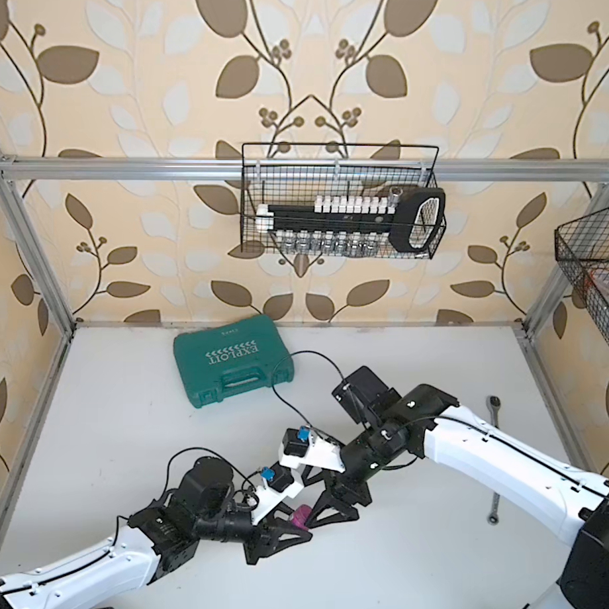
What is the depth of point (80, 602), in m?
0.497
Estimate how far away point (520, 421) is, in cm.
103.7
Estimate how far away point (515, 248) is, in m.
1.091
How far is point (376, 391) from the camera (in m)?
0.658
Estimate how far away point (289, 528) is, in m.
0.710
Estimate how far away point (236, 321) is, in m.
1.209
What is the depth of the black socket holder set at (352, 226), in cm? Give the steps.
Real span ≈ 11.5 cm
Opposite edges: (350, 195), (353, 257)
Span in the image = sqrt((353 - 350)^2 + (257 - 195)^2) = 62 px
Focal length ≈ 490 px
Depth = focal length * real span / span in the image = 490 * 11.5 / 62 = 90.9 cm
